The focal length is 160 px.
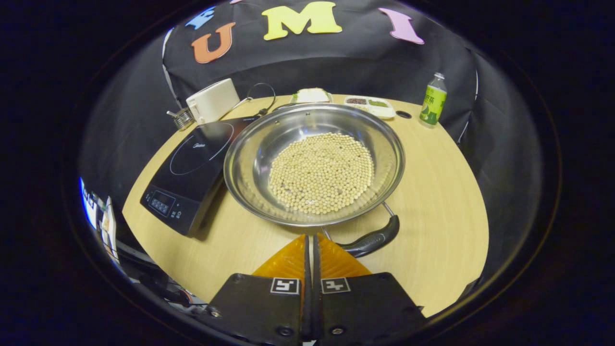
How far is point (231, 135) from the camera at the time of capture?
0.32 m

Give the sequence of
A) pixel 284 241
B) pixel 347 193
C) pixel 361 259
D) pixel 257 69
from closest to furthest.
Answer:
pixel 361 259 < pixel 284 241 < pixel 347 193 < pixel 257 69

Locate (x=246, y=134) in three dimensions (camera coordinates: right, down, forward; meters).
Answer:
(-0.117, -0.090, 0.264)

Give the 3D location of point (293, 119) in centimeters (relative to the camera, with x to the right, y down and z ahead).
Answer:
(-3.2, -13.8, 30.8)

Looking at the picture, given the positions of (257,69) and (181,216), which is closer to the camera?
(181,216)

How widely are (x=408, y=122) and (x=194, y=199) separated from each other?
56.8cm

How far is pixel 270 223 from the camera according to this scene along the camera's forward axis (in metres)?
0.23

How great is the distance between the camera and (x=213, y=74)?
0.54 m

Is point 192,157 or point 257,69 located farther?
point 257,69

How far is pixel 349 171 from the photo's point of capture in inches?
9.98

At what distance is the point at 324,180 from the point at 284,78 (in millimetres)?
653

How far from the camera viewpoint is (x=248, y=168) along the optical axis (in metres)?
0.25

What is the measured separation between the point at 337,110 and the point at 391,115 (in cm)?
21.4

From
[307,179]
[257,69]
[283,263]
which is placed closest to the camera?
[283,263]

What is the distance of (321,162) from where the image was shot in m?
0.27

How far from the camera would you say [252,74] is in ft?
1.89

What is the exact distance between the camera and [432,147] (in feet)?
0.97

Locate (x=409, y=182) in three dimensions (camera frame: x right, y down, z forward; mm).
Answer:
(186, 12, 243)

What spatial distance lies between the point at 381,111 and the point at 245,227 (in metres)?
0.50

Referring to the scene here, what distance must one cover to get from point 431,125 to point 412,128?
0.246 ft

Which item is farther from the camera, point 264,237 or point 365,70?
point 365,70

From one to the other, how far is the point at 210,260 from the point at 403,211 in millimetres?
329

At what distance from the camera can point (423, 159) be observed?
27.5cm
